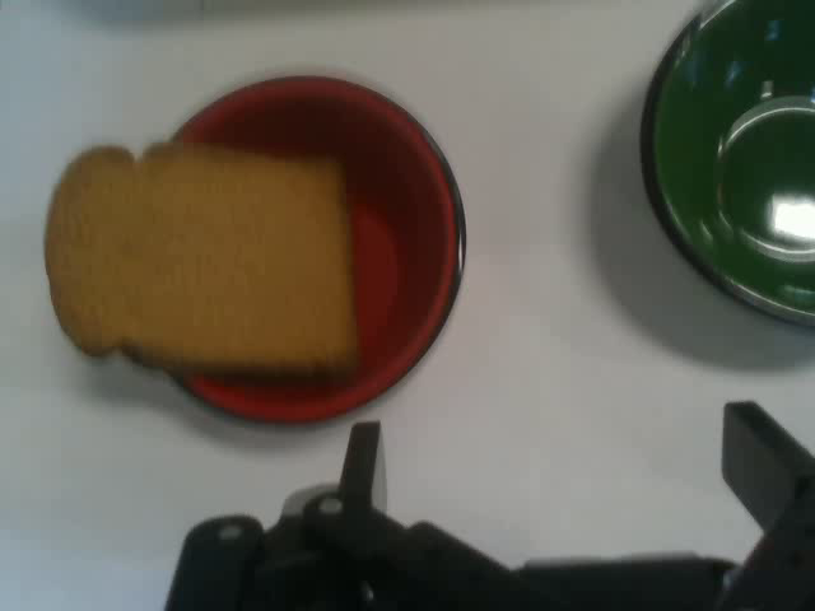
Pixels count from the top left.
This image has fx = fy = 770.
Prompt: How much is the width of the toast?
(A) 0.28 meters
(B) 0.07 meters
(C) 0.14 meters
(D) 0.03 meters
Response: C

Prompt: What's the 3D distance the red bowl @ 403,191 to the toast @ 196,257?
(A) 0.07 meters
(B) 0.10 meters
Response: B

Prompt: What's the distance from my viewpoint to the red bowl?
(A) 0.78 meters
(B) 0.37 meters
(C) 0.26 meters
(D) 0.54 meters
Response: B

